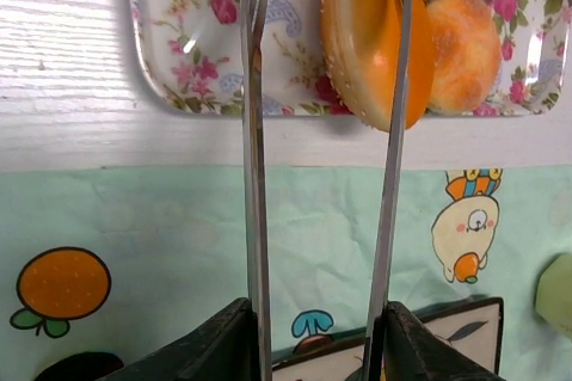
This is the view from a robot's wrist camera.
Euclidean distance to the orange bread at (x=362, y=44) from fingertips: 0.122 m
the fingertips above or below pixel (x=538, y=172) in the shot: below
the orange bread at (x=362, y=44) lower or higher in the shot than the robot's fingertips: higher
